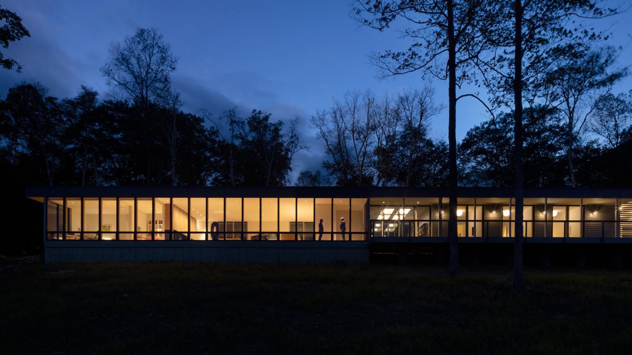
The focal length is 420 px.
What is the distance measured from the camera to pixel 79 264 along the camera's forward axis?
1870 cm

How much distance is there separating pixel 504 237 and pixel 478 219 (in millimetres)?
3077

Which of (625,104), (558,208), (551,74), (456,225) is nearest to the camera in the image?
(551,74)

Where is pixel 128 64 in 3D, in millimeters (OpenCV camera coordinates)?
(-14128, -8507, 31703)

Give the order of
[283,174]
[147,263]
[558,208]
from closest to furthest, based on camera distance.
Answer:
[147,263], [558,208], [283,174]

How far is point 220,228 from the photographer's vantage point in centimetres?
2025

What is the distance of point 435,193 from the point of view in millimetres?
19797

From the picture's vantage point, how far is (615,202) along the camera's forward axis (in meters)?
20.5

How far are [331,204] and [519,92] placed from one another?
413 inches

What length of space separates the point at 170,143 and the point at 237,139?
697 cm

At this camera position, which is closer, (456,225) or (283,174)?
(456,225)

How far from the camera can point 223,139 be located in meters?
39.0

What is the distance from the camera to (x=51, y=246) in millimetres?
19656

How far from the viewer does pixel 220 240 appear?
65.8 feet

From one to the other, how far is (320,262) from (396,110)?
17.7 m

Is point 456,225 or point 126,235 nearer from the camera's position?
point 456,225

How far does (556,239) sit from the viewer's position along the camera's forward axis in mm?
19078

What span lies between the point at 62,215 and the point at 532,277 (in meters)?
20.2

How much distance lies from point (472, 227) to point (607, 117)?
2253cm

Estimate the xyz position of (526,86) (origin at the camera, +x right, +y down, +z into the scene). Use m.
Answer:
(6.41, -2.77, 12.83)

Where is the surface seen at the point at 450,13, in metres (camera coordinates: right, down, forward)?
(5.11, -6.24, 15.96)

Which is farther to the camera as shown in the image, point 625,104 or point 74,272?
point 625,104

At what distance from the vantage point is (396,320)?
885 cm
